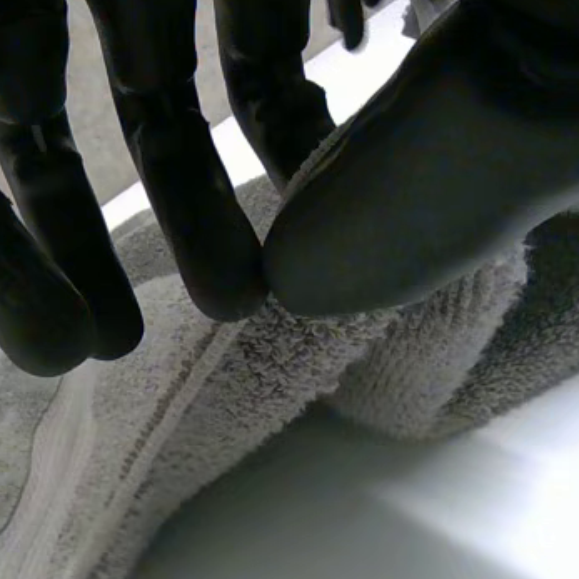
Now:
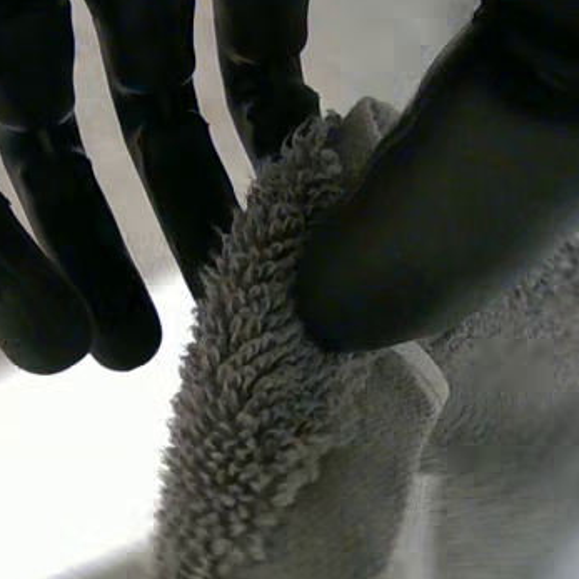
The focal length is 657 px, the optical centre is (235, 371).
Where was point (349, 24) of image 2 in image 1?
out of view
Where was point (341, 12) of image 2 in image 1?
out of view
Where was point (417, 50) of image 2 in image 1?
out of view
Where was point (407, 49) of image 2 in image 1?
out of view
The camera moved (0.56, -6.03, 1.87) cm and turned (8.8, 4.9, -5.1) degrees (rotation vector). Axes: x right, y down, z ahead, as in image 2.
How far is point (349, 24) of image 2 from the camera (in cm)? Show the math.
Match in image 1: out of view, so can't triangulate
Depth ≈ 94.3 cm
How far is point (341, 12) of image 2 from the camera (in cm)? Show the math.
Match in image 1: out of view, so can't triangulate
Depth ≈ 93.2 cm
